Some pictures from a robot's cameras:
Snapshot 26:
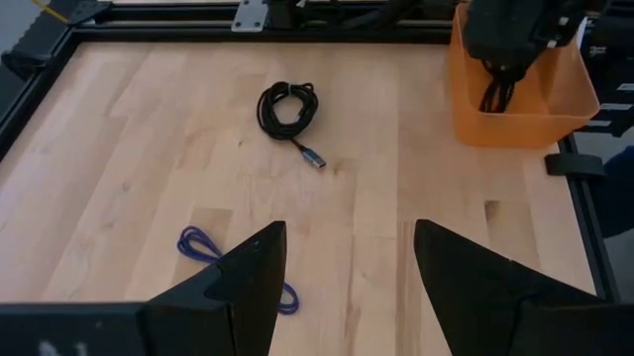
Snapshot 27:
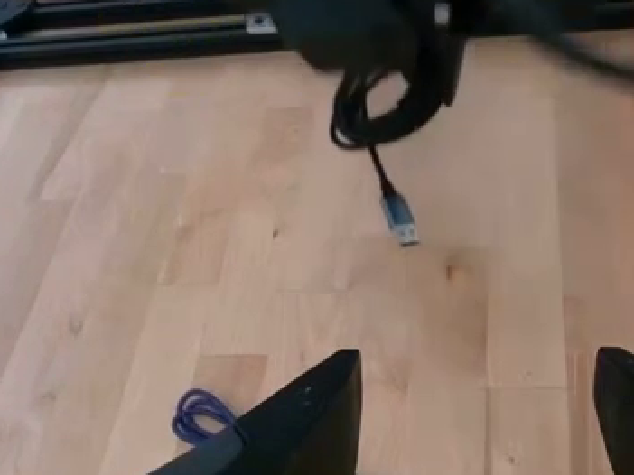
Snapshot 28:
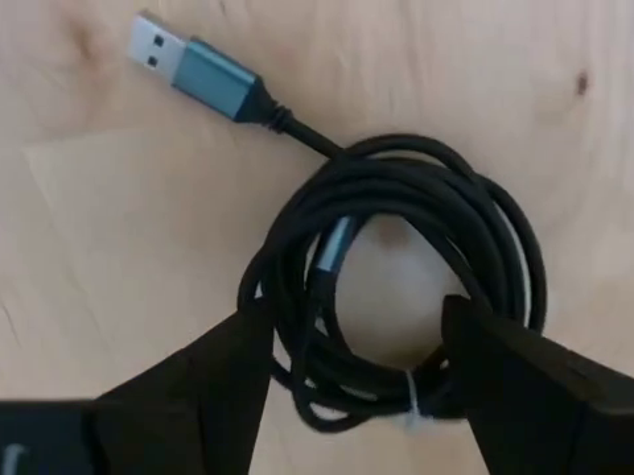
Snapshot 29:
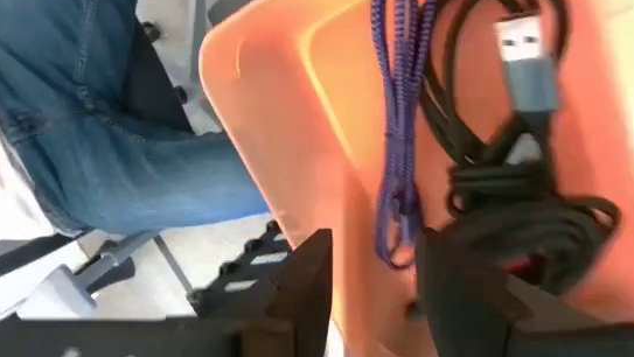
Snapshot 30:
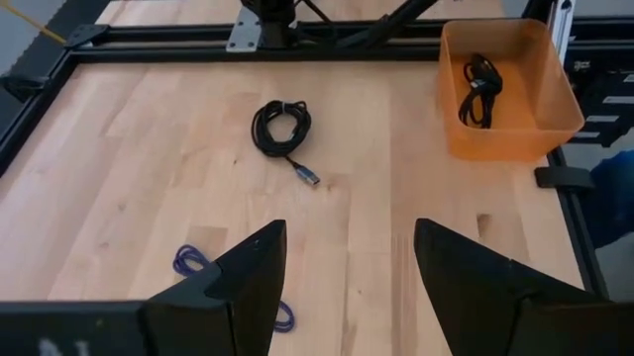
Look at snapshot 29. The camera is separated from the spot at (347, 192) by 20 centimeters.
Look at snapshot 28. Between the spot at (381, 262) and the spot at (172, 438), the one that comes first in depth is the spot at (172, 438).
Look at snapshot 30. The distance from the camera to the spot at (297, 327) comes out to 31 centimeters.
